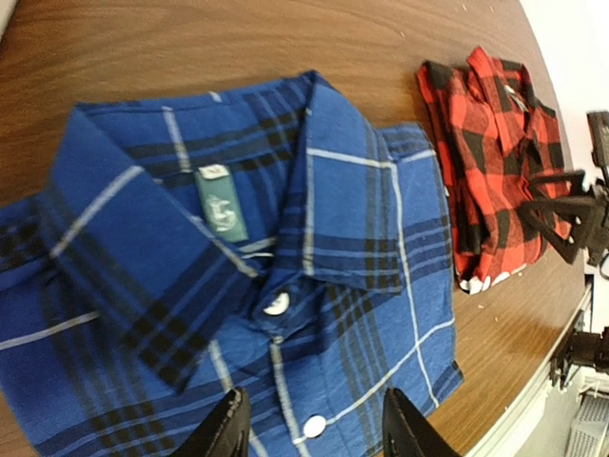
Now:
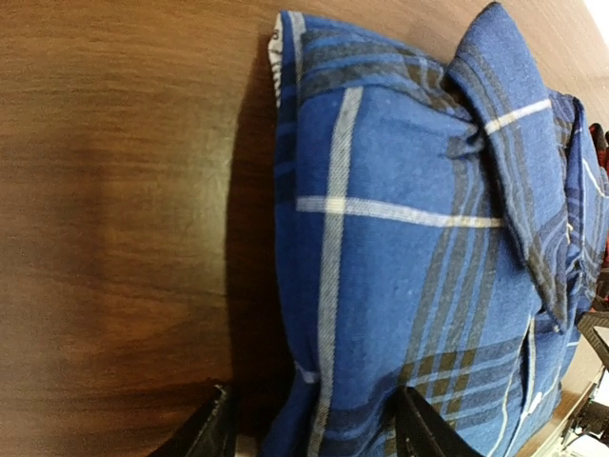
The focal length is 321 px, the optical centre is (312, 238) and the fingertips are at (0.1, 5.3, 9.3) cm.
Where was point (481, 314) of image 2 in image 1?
[134, 377]
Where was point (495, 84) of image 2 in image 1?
[60, 207]
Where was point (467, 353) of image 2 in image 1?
[143, 405]
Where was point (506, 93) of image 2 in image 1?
[69, 209]
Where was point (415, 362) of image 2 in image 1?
[101, 415]
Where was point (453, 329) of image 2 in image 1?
[118, 390]
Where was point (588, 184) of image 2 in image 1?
[333, 172]
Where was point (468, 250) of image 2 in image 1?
[88, 338]
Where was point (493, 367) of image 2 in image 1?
[184, 412]
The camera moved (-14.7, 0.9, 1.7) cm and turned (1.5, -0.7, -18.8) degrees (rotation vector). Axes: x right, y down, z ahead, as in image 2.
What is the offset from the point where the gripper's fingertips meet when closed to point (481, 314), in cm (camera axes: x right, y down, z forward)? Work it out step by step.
Match in image 1: (134, 377)
Lens distortion: too large to triangulate
Depth by eye ≈ 9.6 cm
Right of the camera ≈ 5.7 cm
Down from the camera ≈ 2.6 cm
From the fingertips = (right, down, depth) − fingertips = (5.7, 2.6, 9.6) − (0.1, 5.3, 9.3) = (5.6, -2.7, 0.3) cm
Is that point where the fingertips would close? no
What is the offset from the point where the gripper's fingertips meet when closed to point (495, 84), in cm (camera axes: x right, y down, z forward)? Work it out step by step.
Match in image 1: (60, 207)
Lens distortion: too large to triangulate
Depth by eye ≈ 8.4 cm
Right of the camera ≈ 5.9 cm
Down from the camera ≈ -5.0 cm
From the fingertips = (right, down, depth) − fingertips = (5.9, -5.0, 8.4) − (0.1, 5.3, 9.3) = (5.8, -10.3, -0.9) cm
Is that point where the fingertips would close? no
